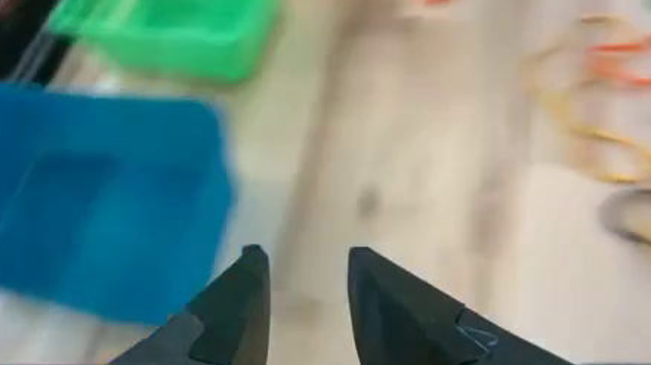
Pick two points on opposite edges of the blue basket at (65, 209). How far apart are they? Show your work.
Physical span ≈ 13.2 cm
Opposite edges: (42, 297), (84, 96)
Span in pixels = √((84 - 42)² + (297 - 96)²) = 205 px
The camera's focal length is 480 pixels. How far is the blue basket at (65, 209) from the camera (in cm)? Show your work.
Depth = focal length × physical span / span in pixels = 480 × 13.2 / 205 = 30.9 cm
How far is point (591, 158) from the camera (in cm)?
27.6
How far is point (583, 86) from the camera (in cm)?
29.8
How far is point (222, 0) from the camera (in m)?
0.396
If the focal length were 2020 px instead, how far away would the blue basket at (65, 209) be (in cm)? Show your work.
Depth = focal length × physical span / span in pixels = 2020 × 13.2 / 205 = 130.1 cm
